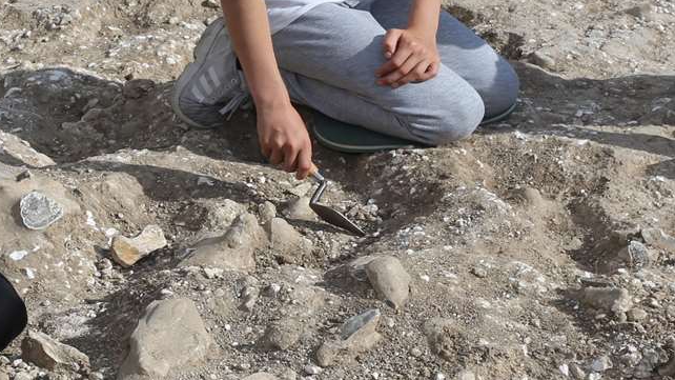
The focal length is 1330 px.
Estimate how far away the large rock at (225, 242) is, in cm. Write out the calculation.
Opposite edges: (179, 267), (264, 231)
Physical span ≈ 18.1 cm
Span in pixels = √((264 − 179)² + (267 − 231)²) = 92 px
Depth = focal length × physical span ÷ span in pixels = 1330 × 18.1 ÷ 92 = 261.7 cm
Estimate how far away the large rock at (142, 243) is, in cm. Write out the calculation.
Opposite edges: (109, 256), (166, 236)
Physical span ≈ 12.3 cm
Span in pixels = √((166 − 109)² + (256 − 236)²) = 60 px
Depth = focal length × physical span ÷ span in pixels = 1330 × 12.3 ÷ 60 = 272.7 cm
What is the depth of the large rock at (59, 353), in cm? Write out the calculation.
Opposite edges: (21, 338), (88, 369)
Physical span ≈ 12.8 cm
Span in pixels = √((88 − 21)² + (369 − 338)²) = 74 px
Depth = focal length × physical span ÷ span in pixels = 1330 × 12.8 ÷ 74 = 230.1 cm
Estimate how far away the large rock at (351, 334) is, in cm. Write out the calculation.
Opposite edges: (313, 360), (381, 321)
Physical span ≈ 13.2 cm
Span in pixels = √((381 − 313)² + (360 − 321)²) = 78 px
Depth = focal length × physical span ÷ span in pixels = 1330 × 13.2 ÷ 78 = 225.1 cm
